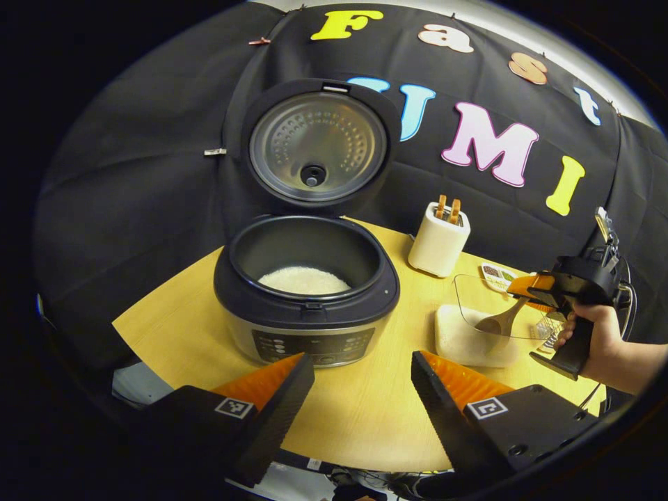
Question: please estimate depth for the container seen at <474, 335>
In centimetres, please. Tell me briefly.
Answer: 27 centimeters, roughly.

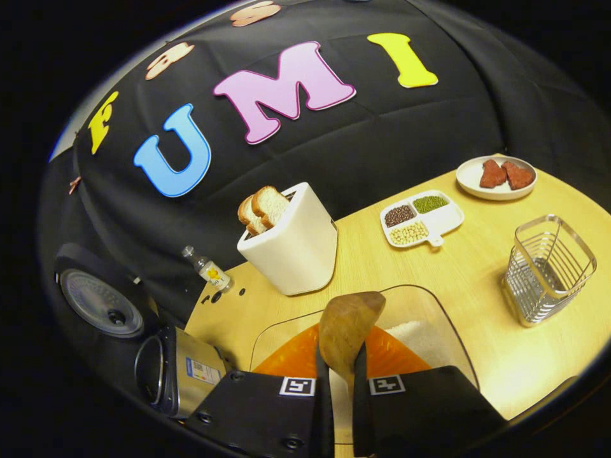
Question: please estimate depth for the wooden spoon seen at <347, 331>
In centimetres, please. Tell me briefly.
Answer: 9 centimeters, roughly.

